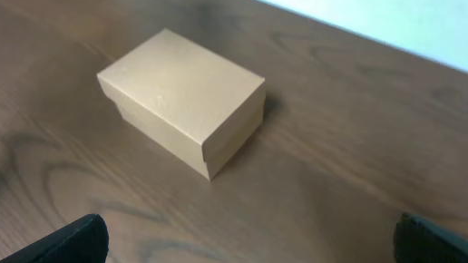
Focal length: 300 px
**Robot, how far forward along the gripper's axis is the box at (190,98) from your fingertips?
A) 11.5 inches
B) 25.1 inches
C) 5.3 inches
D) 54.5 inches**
A

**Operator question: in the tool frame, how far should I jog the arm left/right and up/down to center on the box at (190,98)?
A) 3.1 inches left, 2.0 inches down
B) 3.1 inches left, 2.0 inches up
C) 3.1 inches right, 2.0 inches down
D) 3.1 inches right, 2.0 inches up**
A

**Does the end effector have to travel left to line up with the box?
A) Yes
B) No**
A

